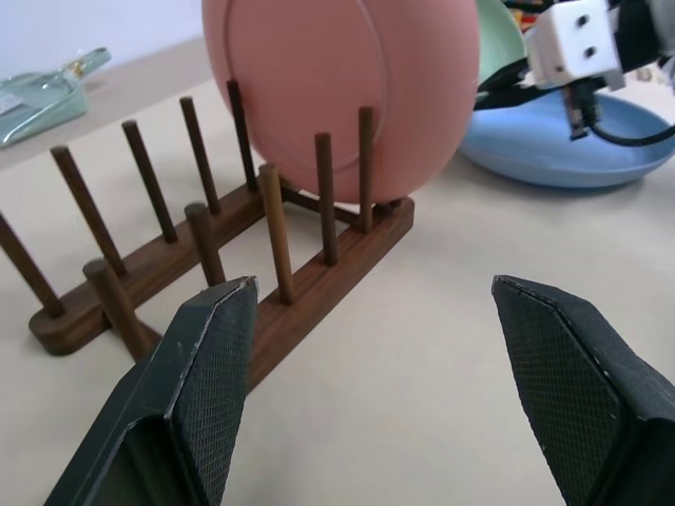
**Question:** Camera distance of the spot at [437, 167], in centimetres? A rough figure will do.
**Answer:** Approximately 25 centimetres.

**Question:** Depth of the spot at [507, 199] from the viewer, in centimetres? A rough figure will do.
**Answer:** Approximately 31 centimetres.

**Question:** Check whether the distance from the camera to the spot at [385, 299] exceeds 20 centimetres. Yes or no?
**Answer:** Yes.

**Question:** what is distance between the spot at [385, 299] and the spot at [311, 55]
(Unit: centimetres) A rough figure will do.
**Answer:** Approximately 14 centimetres.

